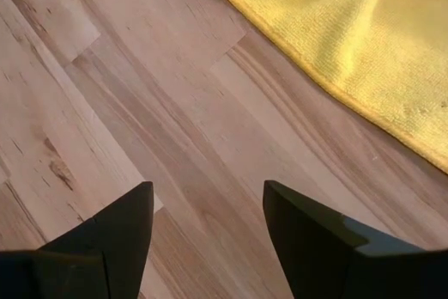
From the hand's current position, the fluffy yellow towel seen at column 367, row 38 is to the right.
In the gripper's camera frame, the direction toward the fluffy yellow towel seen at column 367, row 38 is up.
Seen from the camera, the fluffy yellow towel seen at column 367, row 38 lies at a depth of 185 mm.
